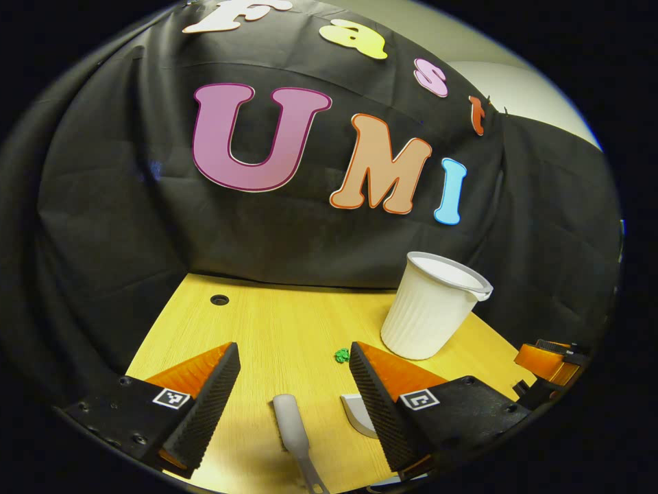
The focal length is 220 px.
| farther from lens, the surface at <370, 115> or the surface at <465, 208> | the surface at <465, 208> |
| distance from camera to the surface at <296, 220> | 56 centimetres |
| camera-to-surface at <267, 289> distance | 64 centimetres |
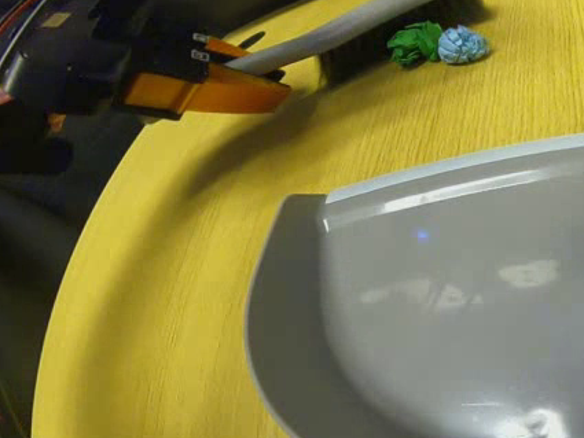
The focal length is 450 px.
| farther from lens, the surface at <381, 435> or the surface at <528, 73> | the surface at <528, 73> |
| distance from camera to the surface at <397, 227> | 20 centimetres |
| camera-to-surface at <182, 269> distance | 32 centimetres |
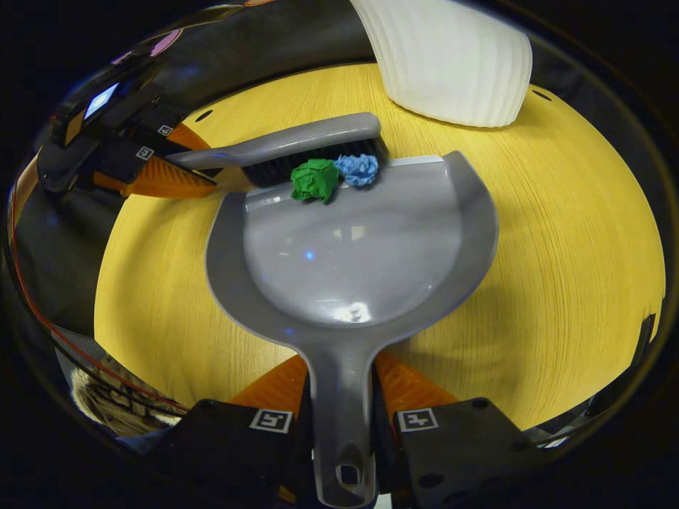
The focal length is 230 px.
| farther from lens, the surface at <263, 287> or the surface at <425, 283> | the surface at <263, 287> |
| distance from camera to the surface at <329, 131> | 15 centimetres |
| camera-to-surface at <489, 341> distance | 12 centimetres |
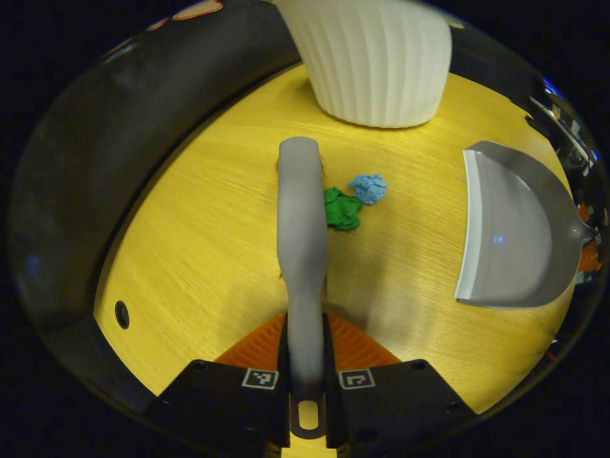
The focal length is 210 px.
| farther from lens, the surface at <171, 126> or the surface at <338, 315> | the surface at <171, 126> |
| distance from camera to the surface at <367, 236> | 16 centimetres |
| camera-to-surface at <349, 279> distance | 15 centimetres |
